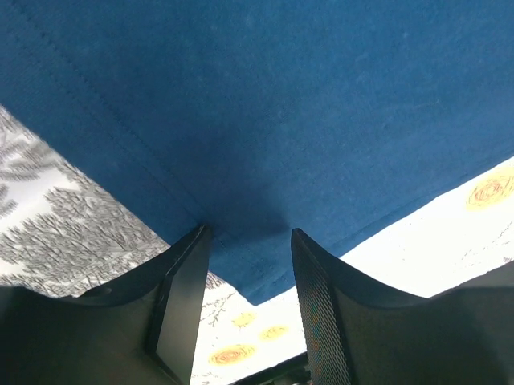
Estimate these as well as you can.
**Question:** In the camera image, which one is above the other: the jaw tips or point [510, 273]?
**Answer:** In the camera image, the jaw tips are above point [510, 273].

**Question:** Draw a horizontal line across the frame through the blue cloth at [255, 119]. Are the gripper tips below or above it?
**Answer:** In the frame, the gripper tips are below the blue cloth at [255, 119].

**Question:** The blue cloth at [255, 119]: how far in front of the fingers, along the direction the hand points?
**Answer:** The blue cloth at [255, 119]: 1.7 centimeters.

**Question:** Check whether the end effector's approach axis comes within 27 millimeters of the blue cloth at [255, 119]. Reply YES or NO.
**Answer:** NO

